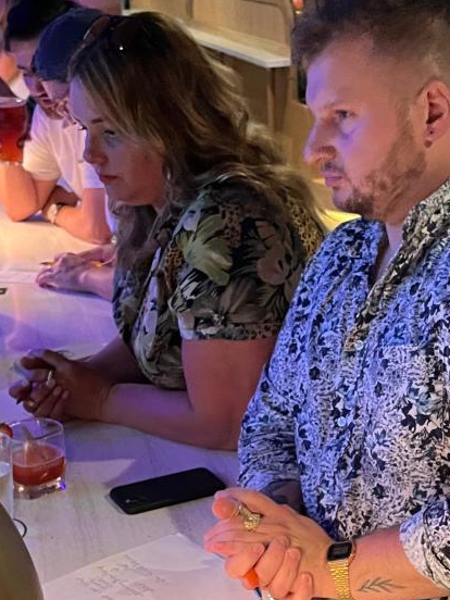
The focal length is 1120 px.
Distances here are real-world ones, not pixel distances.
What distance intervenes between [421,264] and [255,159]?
2.60ft

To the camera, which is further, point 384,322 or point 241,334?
point 241,334

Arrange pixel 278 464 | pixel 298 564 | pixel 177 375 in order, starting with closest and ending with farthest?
pixel 298 564 < pixel 278 464 < pixel 177 375

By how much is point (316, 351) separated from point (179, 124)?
2.34 feet

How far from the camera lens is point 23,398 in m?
2.15

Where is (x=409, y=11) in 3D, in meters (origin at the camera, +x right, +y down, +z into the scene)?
(0.26, -0.40, 1.60)

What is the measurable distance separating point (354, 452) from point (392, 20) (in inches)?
24.2

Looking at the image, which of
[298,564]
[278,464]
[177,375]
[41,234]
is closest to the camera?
[298,564]

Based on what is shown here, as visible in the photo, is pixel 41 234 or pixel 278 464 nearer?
pixel 278 464

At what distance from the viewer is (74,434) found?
2.15 meters

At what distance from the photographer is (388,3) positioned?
1.60 metres

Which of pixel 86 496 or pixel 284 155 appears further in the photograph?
pixel 284 155

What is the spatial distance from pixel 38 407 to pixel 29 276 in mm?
1044

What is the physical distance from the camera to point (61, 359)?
86.3 inches

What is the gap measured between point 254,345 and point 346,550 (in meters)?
0.62

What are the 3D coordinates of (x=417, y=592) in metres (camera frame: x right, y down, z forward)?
(0.26, 0.40, 1.50)

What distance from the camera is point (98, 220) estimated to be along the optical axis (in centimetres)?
337

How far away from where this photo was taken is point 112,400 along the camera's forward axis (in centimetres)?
217

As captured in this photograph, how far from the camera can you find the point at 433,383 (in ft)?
4.99

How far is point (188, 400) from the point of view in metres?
2.10

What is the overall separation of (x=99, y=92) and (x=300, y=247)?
502 millimetres

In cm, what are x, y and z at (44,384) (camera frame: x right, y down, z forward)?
(-34, 16, 214)

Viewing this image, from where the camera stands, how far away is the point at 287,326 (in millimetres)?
1831
